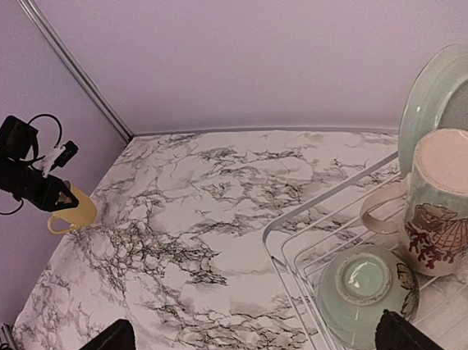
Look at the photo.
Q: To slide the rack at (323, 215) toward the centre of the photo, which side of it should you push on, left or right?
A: right
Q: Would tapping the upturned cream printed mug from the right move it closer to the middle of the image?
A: yes
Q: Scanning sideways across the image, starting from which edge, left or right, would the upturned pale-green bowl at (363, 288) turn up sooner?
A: right
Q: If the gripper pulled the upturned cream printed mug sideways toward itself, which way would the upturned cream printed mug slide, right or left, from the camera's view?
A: left
